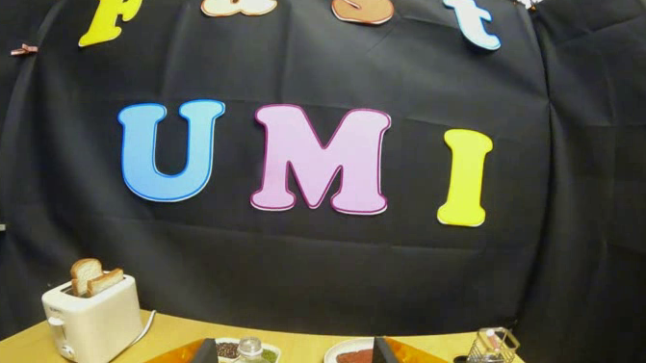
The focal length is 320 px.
Q: Tell me the distance from the viewpoint to the spot at pixel (x=375, y=276).
A: 73.8 centimetres
Q: distance from camera to the spot at pixel (x=81, y=79)?
A: 72.5 centimetres
Q: Give an estimate of the distance between the spot at pixel (x=343, y=54) and the spot at pixel (x=375, y=276).
A: 65.5 centimetres
Q: Is the spot at pixel (x=343, y=54) nearer than 47 centimetres to the camera or not?
A: no
Q: For the log: distance between the spot at pixel (x=564, y=162) and the spot at pixel (x=328, y=324)?
A: 87.9 centimetres
Q: how far the spot at pixel (x=340, y=219) from the spot at pixel (x=352, y=12)
A: 65.9 centimetres
Q: How far off is the spot at pixel (x=352, y=12) from whoever took this picture?
A: 77.9 centimetres
